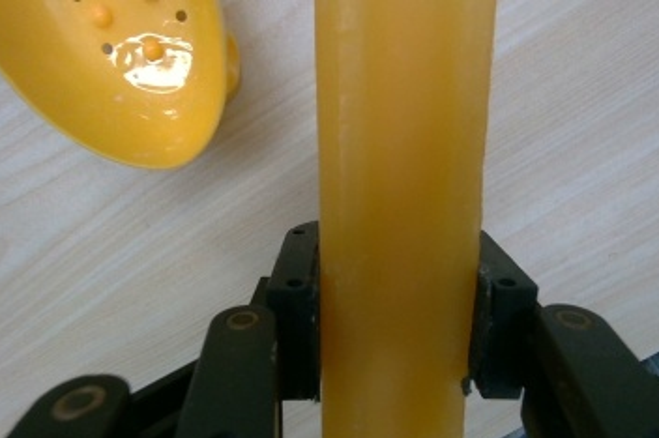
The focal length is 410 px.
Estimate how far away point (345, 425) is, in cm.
8.4
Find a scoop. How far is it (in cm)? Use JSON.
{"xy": [122, 66], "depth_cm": 15.6}
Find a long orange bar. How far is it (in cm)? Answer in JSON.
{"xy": [403, 49], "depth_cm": 6.7}
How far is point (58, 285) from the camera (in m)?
0.198
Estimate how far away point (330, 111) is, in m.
0.074
